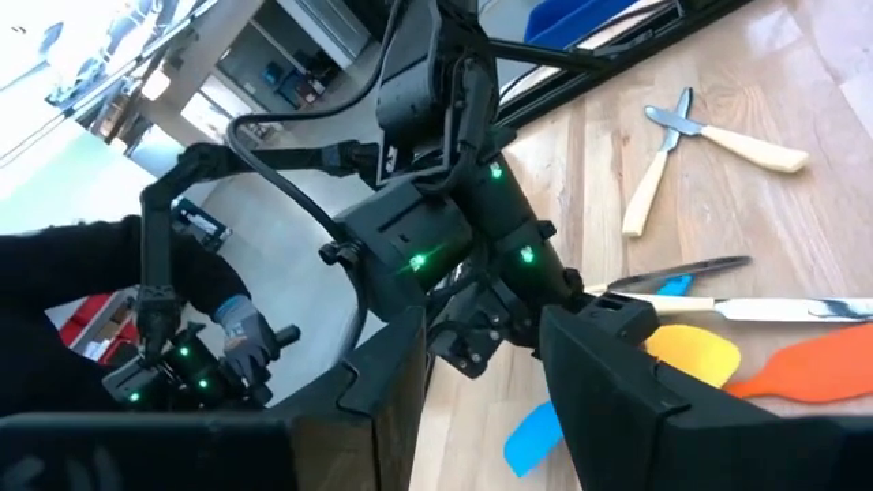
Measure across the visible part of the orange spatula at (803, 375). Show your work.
Physical size ≈ 3.8 cm
Endpoints: (796, 344), (809, 403)
Apparent size = √((809 − 796)² + (403 − 344)²) = 60 px
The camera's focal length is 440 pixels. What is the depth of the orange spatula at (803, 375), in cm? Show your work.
Distance = focal length × physical size / apparent size = 440 × 3.8 / 60 = 27.9 cm
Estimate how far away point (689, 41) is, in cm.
57.5
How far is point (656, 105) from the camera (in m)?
0.541
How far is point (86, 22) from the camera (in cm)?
450.7
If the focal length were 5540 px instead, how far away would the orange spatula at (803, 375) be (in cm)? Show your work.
Distance = focal length × physical size / apparent size = 5540 × 3.8 / 60 = 350.9 cm
